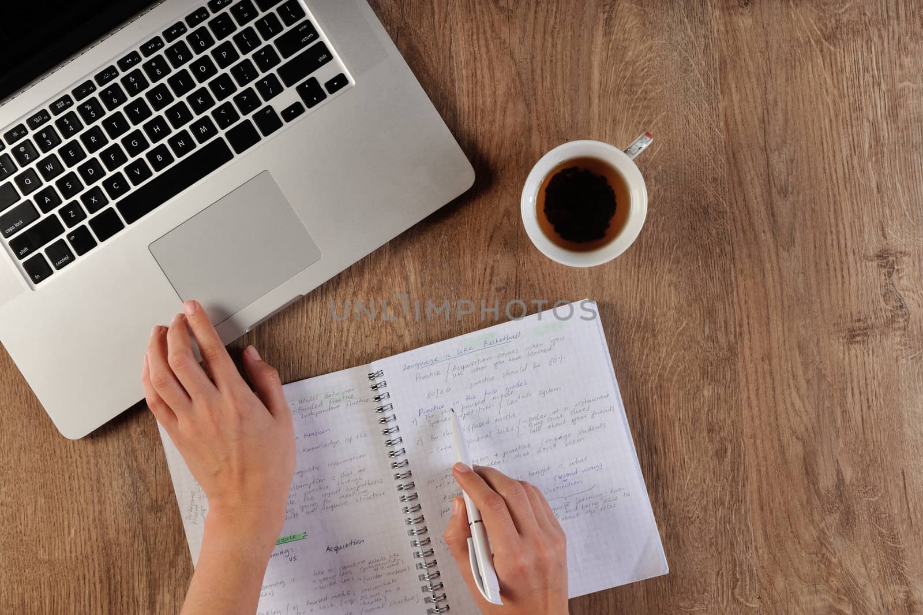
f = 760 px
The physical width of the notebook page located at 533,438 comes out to 18.8 centimeters.
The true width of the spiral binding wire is 1.4 centimeters.
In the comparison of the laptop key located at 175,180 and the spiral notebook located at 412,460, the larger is the spiral notebook.
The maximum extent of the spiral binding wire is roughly 18.8 centimeters.
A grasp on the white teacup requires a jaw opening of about 8.6 centimeters.
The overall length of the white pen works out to 13.7 centimeters.
